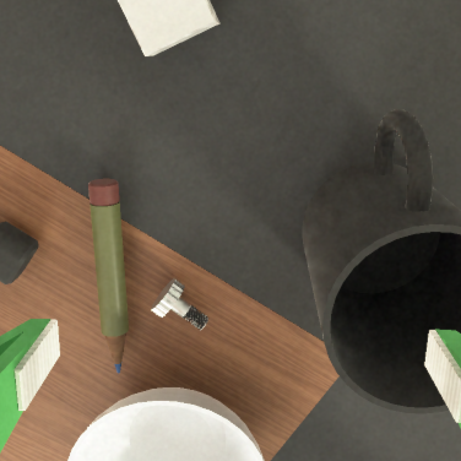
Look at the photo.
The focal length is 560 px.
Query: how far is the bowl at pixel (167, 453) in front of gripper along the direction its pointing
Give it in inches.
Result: 7 in
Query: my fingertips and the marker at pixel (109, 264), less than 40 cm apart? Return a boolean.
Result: true
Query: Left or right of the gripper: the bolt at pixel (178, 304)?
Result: left
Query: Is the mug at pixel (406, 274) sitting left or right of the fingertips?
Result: right
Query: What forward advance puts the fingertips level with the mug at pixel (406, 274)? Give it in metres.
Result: 0.19 m
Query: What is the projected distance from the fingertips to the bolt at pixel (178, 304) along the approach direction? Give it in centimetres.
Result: 17 cm
